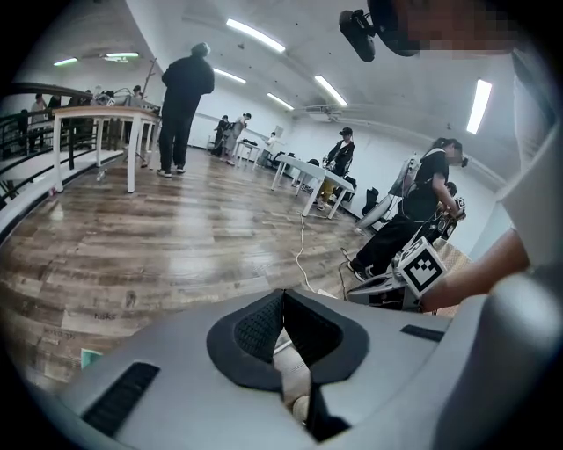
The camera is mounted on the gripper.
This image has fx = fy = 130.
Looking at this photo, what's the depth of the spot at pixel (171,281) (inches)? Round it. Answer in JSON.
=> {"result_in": 19}
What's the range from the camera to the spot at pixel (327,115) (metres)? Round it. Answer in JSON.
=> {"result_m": 3.99}
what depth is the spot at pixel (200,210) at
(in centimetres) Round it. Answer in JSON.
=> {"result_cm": 109}
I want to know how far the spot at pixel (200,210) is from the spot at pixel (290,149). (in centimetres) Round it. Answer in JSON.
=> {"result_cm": 632}
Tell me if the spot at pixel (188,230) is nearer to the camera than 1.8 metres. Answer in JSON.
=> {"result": true}
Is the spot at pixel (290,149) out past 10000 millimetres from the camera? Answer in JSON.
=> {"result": false}
